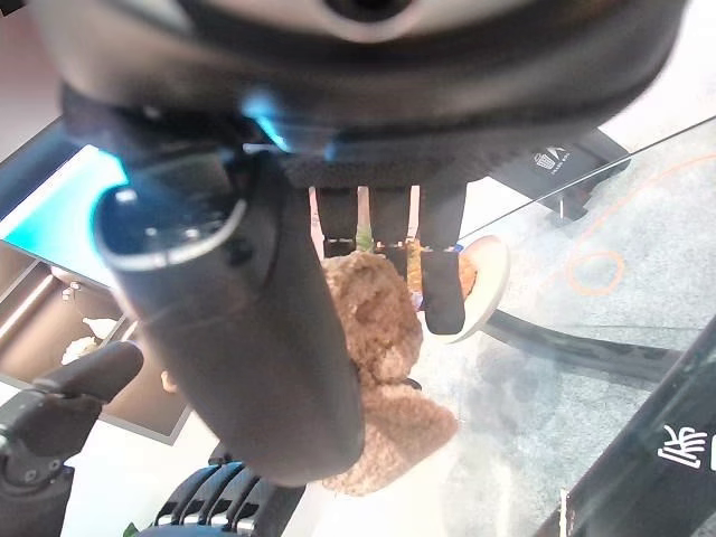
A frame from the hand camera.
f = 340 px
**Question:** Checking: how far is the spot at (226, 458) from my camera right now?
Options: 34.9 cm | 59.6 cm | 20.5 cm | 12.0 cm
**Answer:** 20.5 cm

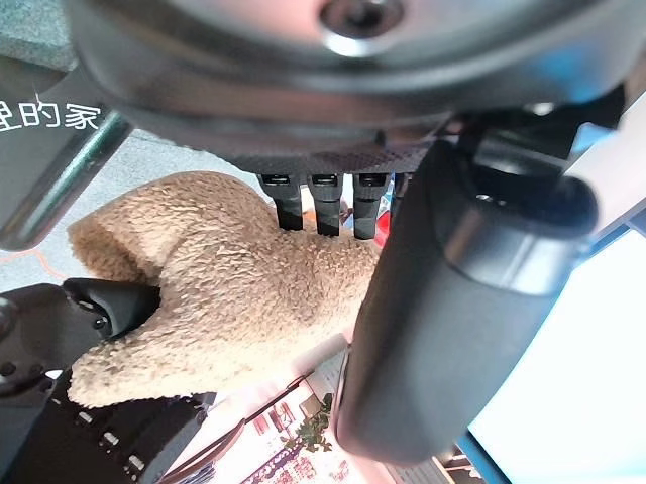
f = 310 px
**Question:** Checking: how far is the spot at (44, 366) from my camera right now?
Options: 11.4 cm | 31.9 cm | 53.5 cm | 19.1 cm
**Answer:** 11.4 cm

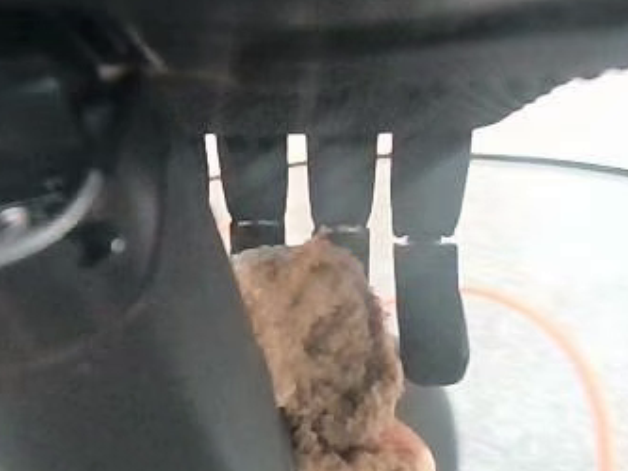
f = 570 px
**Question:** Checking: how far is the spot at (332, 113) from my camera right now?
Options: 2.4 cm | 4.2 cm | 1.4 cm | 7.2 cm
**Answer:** 7.2 cm

